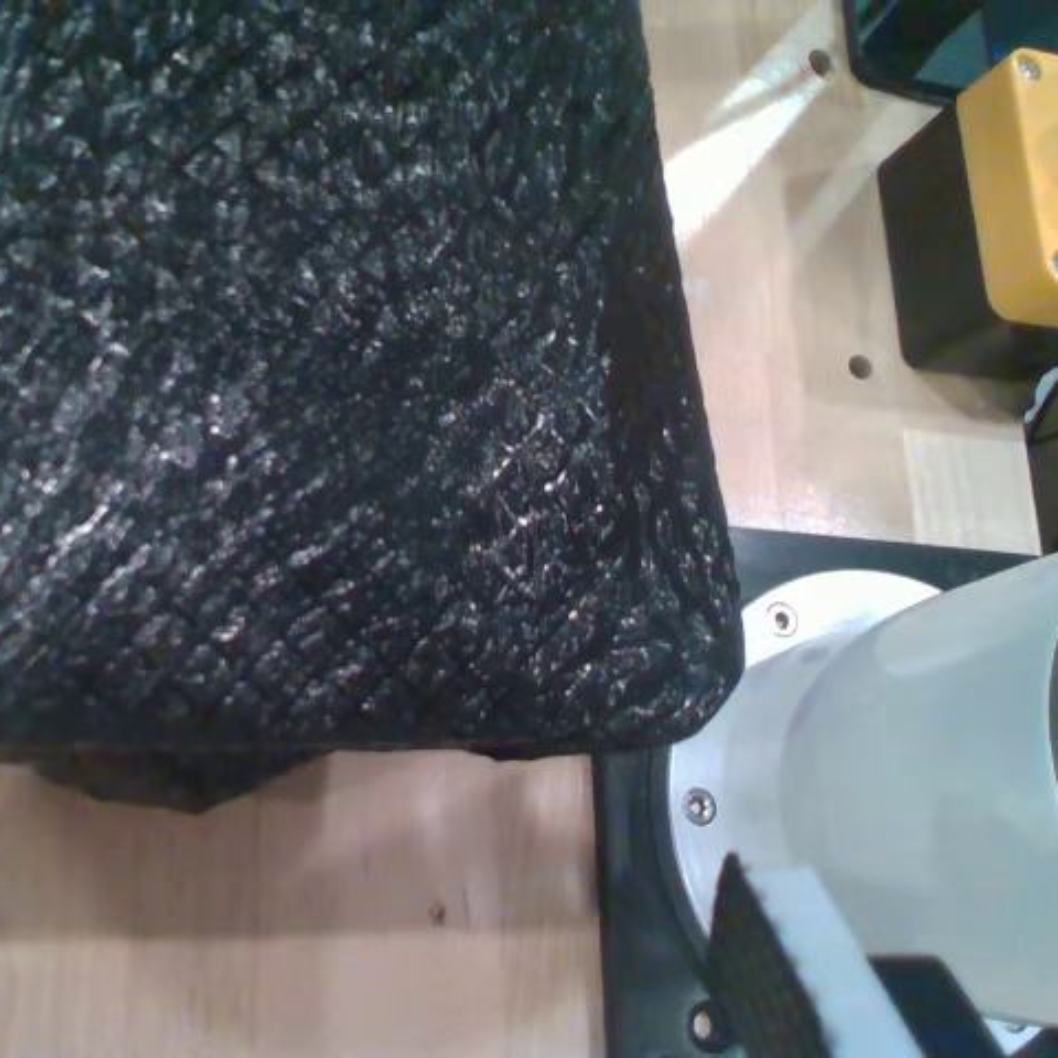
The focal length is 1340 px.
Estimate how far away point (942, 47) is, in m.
0.411
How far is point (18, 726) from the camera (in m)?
0.203
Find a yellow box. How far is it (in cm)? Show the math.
Position in the image: (1015, 190)
Opposite edges: (1009, 56), (1009, 320)
Apparent size = 320 - 56 = 264 px
Actual size: about 6.9 cm
Distance from the camera = focal length * actual size / apparent size = 1340 * 6.9 / 264 = 35.0 cm
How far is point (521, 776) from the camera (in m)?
0.322
